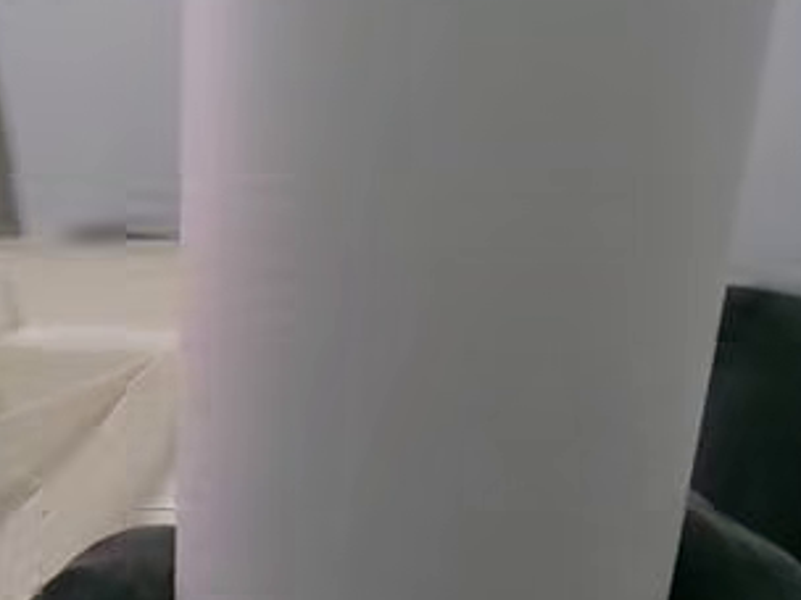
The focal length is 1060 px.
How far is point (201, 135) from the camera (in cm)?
6.3
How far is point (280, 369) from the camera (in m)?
0.061
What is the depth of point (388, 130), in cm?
5.6
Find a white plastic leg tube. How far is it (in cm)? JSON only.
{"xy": [472, 61], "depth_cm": 5.5}
